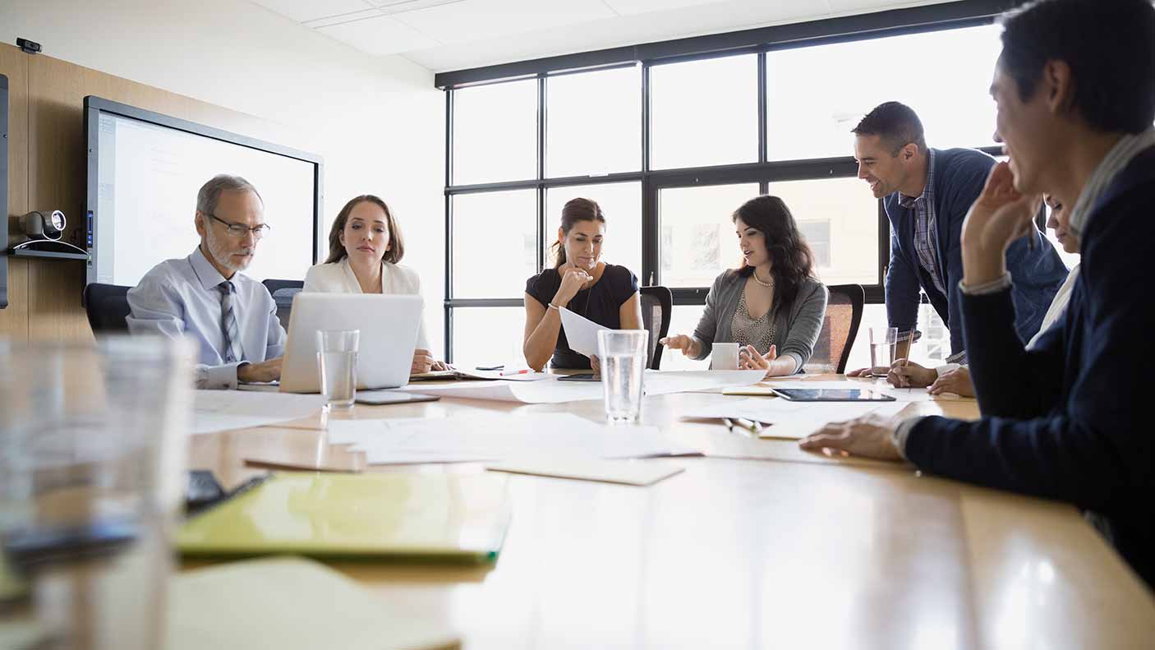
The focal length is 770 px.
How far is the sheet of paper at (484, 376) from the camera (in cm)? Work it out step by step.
Edges: (411, 375), (542, 374)
Physical size ≈ 35.7 cm
Apparent size = √((542 - 411)² + (375 - 374)²) = 131 px
Depth = focal length · physical size / apparent size = 770 · 35.7 / 131 = 209.8 cm
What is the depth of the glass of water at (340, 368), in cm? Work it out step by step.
Edges: (338, 330), (338, 407)
Physical size ≈ 13.4 cm
Apparent size = 407 - 330 = 77 px
Depth = focal length · physical size / apparent size = 770 · 13.4 / 77 = 134.0 cm
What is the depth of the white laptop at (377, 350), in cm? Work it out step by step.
Edges: (286, 341), (420, 340)
Physical size ≈ 28.2 cm
Apparent size = √((420 - 286)² + (341 - 340)²) = 134 px
Depth = focal length · physical size / apparent size = 770 · 28.2 / 134 = 162.0 cm
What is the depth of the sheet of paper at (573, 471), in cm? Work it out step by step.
Edges: (486, 468), (683, 471)
Physical size ≈ 20.8 cm
Apparent size = √((683 - 486)² + (471 - 468)²) = 197 px
Depth = focal length · physical size / apparent size = 770 · 20.8 / 197 = 81.3 cm
